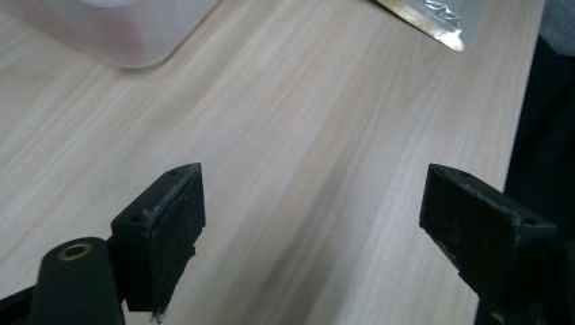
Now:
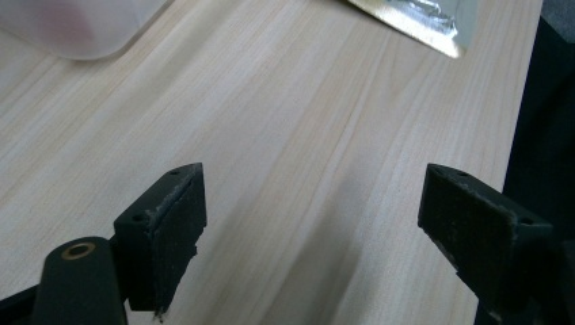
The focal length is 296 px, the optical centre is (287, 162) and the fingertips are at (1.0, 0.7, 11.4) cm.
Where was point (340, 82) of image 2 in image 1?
[359, 92]
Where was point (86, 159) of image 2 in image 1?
[135, 156]
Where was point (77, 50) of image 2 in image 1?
[127, 59]
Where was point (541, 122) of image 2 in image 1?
[538, 133]
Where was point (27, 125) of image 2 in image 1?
[83, 125]
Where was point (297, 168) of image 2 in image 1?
[321, 169]
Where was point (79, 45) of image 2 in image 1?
[129, 54]
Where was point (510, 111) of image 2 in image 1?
[510, 121]
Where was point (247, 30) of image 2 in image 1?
[274, 43]
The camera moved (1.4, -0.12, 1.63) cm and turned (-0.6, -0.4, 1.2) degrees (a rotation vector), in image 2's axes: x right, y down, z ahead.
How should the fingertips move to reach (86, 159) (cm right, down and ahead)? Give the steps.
Match in image 1: (135, 156)
Lens distortion: small
Without the rotation = (135, 156) rotated by (0.6, 0.4, -1.2) degrees = (137, 156)
Disparity in x = 137 - 86 = 51 px
Pixels from centre = 137 - 287 = -150 px
Depth = (focal length · move right - pixels from centre · move ahead) / disparity = (296 · 1.4 - (-150) · 1.63) / 51 = (414.4 - (-244.5)) / 51 = 658.9 / 51 = 12.9 cm
Right of the camera ≈ -8.9 cm
Down from the camera ≈ -0.2 cm
From the fingertips = (right, down, depth) - fingertips = (-8.9, -0.2, 12.9) - (1.0, 0.7, 11.4) = (-9.9, -0.9, 1.5) cm
Between the fingers? no
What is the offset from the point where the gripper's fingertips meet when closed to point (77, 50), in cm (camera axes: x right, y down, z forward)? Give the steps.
Match in image 1: (127, 59)
Lens distortion: small
Without the rotation = (127, 59) rotated by (0.6, 0.4, -1.2) degrees = (127, 59)
Disparity in x = 127 - 77 = 50 px
Pixels from centre = 127 - 287 = -160 px
Depth = (focal length · move right - pixels from centre · move ahead) / disparity = (296 · 1.4 - (-160) · 1.63) / 50 = (414.4 - (-260.8)) / 50 = 675.2 / 50 = 13.5 cm
Right of the camera ≈ -9.7 cm
Down from the camera ≈ -5.2 cm
From the fingertips = (right, down, depth) - fingertips = (-9.7, -5.2, 13.5) - (1.0, 0.7, 11.4) = (-10.7, -5.9, 2.1) cm
Between the fingers? no
